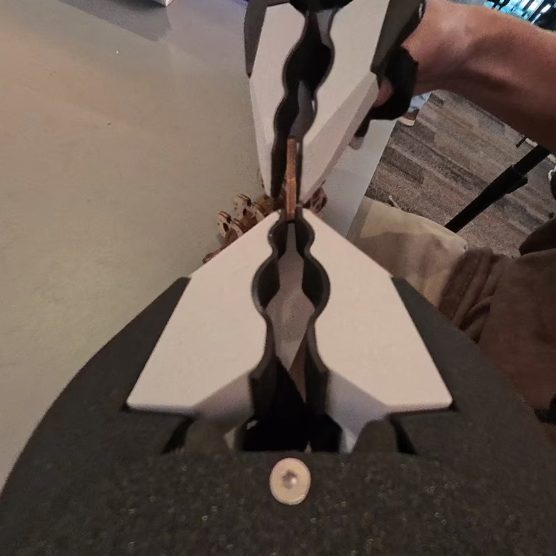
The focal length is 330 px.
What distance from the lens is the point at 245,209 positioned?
23.2 cm

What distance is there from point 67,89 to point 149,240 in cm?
15.4

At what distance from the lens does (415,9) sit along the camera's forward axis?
133 mm

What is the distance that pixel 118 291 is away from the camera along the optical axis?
0.645 ft

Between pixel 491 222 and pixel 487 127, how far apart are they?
1.070 m

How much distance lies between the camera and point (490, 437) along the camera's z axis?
6.0 centimetres

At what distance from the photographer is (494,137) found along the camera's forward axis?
2.133 meters

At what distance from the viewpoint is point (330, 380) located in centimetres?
7.1

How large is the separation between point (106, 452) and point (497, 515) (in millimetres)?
61

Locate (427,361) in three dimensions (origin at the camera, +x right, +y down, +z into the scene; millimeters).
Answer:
(33, 17, 73)

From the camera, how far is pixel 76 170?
22.6 centimetres

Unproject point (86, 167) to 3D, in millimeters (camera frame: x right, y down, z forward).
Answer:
(-129, -77, 229)

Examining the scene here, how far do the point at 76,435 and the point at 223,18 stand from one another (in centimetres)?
48.9

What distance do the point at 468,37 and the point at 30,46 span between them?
13.37 inches

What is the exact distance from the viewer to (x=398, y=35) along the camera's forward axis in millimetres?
135

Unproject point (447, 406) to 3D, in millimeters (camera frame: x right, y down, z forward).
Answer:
(33, 24, 65)

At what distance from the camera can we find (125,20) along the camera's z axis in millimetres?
327
